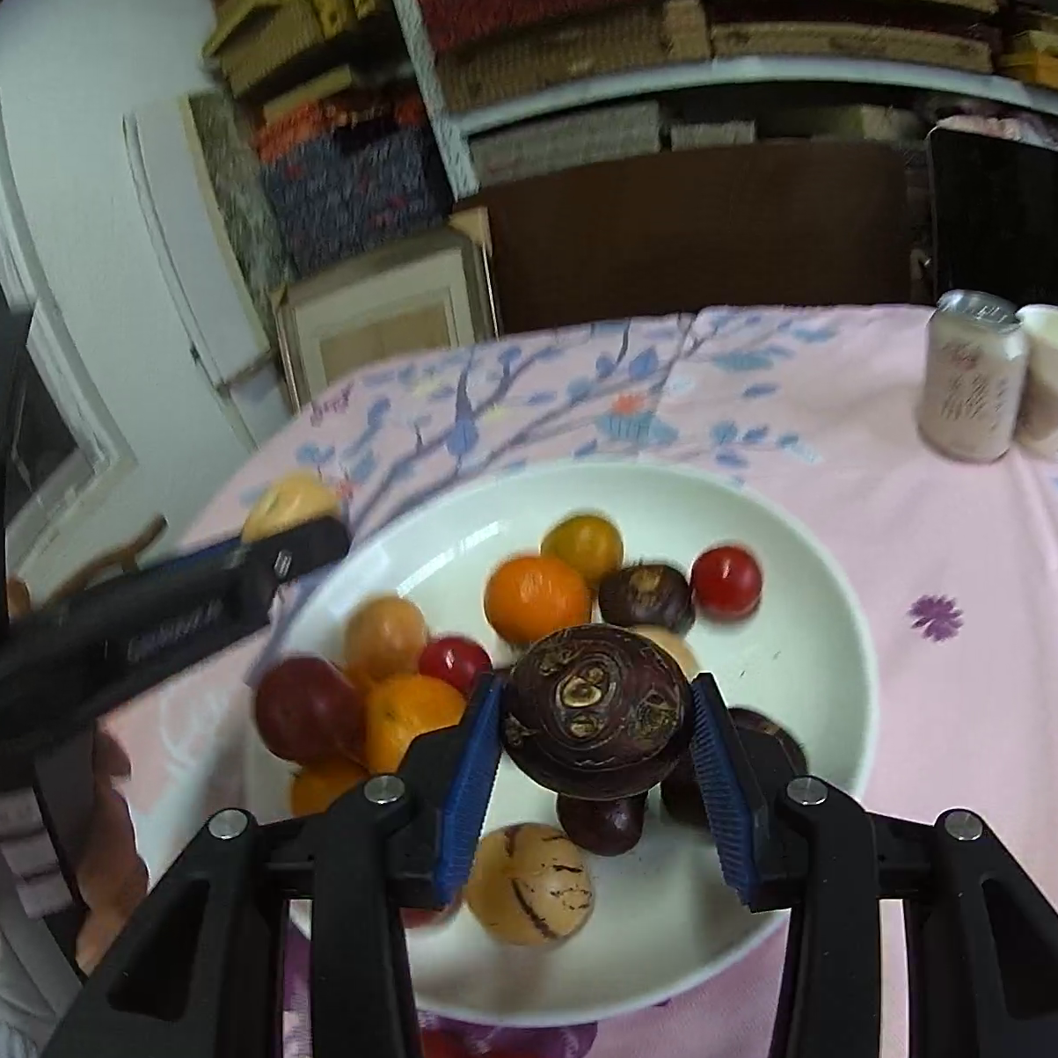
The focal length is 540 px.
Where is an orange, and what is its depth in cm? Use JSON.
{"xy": [538, 595], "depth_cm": 20.8}
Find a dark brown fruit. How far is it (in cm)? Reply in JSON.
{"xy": [596, 706], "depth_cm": 10.4}
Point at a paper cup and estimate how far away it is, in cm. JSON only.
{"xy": [1051, 433], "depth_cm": 24.2}
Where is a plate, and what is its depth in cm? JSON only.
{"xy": [665, 925], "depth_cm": 13.7}
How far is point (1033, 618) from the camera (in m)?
0.189
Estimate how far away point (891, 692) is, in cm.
18.9
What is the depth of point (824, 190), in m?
0.748
